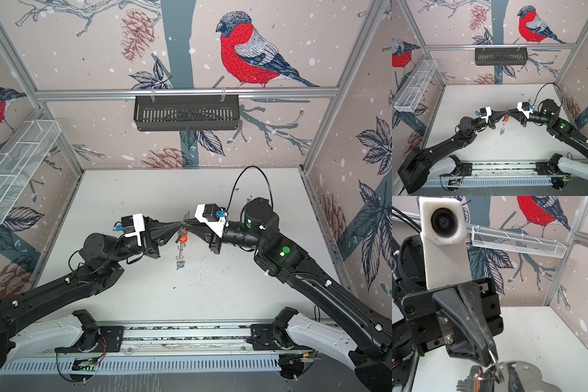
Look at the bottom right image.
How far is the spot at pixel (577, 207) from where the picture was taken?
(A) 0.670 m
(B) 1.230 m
(A)
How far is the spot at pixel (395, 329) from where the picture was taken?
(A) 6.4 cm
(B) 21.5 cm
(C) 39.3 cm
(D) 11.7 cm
(C)
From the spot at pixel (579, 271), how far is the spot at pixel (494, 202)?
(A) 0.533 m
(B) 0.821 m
(A)
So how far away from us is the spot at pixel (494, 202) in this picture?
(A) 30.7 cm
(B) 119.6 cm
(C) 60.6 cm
(C)
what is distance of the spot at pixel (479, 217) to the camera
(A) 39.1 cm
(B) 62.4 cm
(B)
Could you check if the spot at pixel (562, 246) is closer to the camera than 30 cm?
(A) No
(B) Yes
(A)
